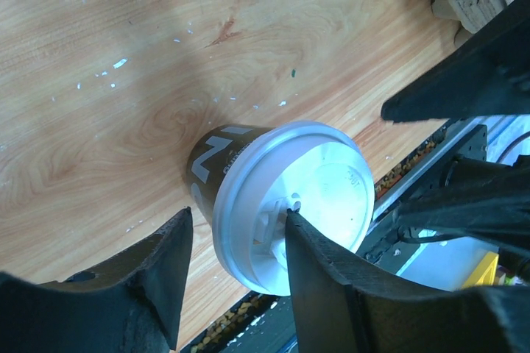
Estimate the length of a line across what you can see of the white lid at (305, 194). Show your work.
Actual size ≈ 8.3 cm
Endpoints: (216, 253), (362, 158)
Size in the image = √((362 − 216)² + (253 − 158)²) = 174 px
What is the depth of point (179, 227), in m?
0.116
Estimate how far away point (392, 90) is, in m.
0.328
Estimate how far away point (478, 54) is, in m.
0.127
